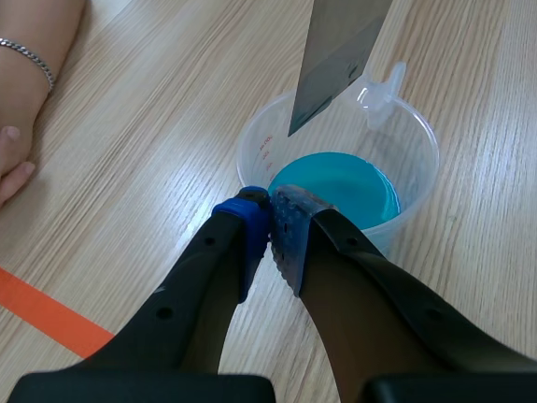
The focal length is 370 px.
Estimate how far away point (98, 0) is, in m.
0.464
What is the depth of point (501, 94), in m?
0.283
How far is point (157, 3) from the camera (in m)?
0.438
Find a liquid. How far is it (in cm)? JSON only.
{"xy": [343, 179], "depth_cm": 24.0}
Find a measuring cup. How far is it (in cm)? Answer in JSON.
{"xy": [367, 122], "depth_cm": 20.8}
